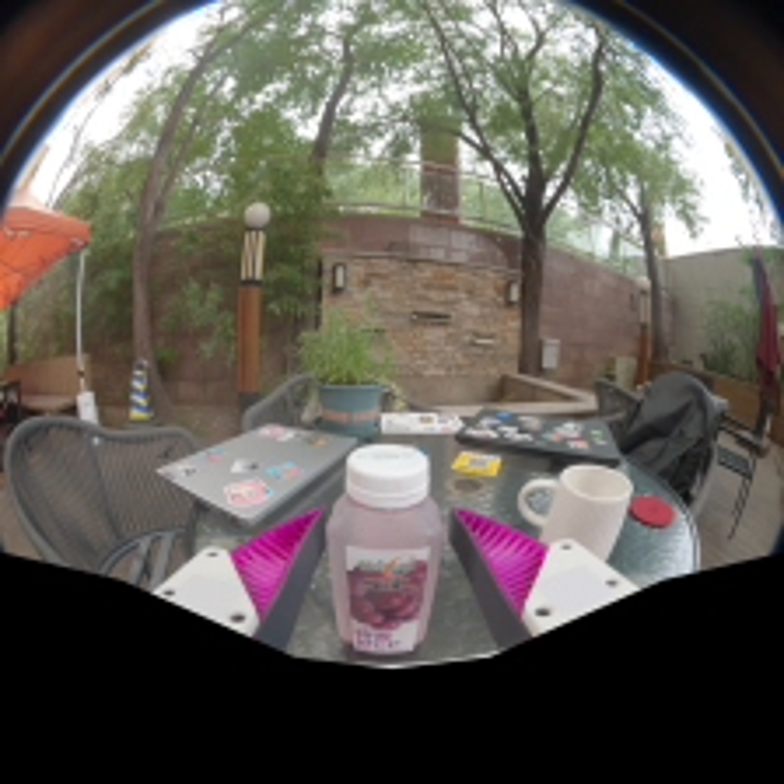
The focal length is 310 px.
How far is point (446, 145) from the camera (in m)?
3.055
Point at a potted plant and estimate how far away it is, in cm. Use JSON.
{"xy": [348, 362], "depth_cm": 61.4}
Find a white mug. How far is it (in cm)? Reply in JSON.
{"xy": [589, 505], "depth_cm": 22.2}
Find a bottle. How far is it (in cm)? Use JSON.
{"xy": [386, 533], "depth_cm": 12.7}
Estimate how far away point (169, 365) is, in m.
2.650
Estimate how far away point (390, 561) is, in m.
0.127
